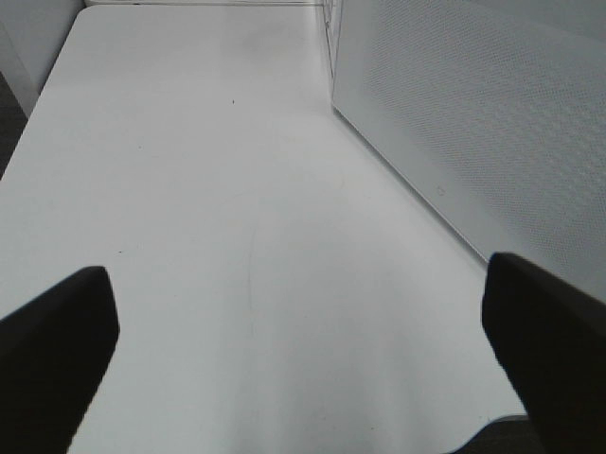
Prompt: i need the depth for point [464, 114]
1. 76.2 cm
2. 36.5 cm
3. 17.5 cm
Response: 2

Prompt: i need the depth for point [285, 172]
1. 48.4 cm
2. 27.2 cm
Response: 1

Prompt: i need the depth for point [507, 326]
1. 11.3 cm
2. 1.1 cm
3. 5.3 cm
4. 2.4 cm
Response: 1

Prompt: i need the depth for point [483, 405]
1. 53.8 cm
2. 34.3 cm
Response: 2

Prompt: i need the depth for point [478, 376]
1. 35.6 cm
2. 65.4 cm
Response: 1

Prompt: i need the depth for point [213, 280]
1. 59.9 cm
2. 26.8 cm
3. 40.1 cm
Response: 3

